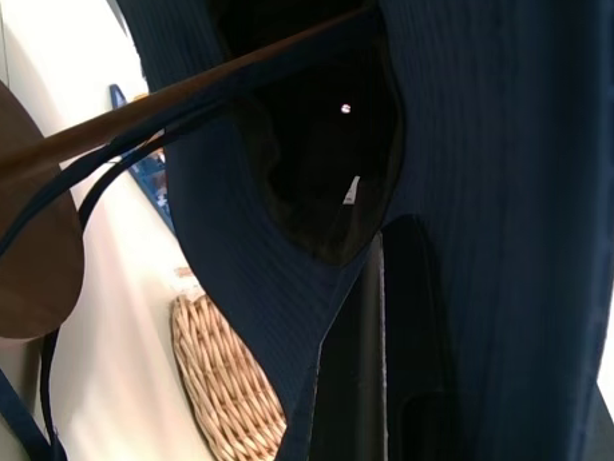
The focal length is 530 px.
Operator: What is the Euclidean distance between the spot at (319, 373) and the reddish-brown wooden hat stand located at (3, 201) (inches)?
Robot: 6.6
Operator: Tell me the distance from the viewpoint to the reddish-brown wooden hat stand located at (3, 201). Measure in inches.
Robot: 7.5
Operator: distance from camera to the spot at (8, 329) (inches)?
Robot: 7.8
Operator: What depth would a depth sensor at the camera report for the spot at (319, 373) (inches)?
Robot: 2.7
